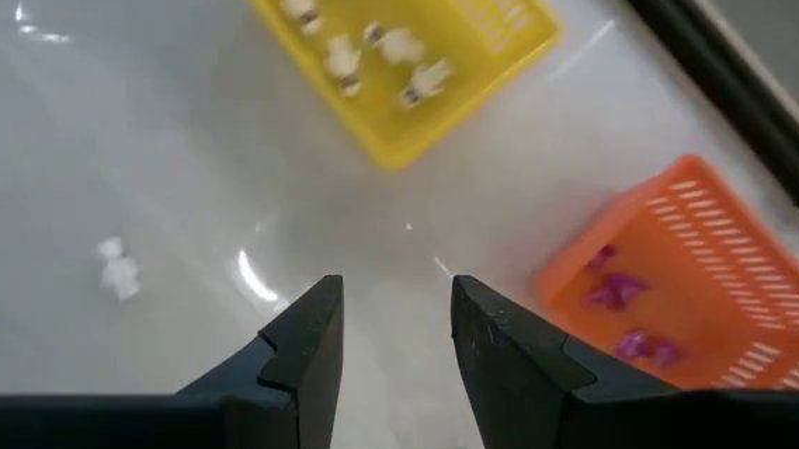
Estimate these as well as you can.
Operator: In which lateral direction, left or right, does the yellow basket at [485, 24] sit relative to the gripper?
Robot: Right.
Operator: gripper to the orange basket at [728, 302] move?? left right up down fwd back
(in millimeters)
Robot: Right by 216 millimeters; down by 90 millimeters; forward by 153 millimeters.
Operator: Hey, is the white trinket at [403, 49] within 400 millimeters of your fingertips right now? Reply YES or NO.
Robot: YES.
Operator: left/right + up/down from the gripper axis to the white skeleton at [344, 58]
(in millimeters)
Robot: Left by 23 millimeters; up by 53 millimeters.
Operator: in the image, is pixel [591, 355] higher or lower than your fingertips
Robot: Lower.
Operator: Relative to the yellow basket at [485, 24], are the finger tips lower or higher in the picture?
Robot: Lower.
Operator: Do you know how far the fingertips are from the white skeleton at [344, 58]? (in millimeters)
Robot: 189 millimeters.
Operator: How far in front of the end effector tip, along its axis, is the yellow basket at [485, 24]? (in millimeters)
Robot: 187 millimeters.
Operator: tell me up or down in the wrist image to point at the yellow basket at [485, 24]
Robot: Up.
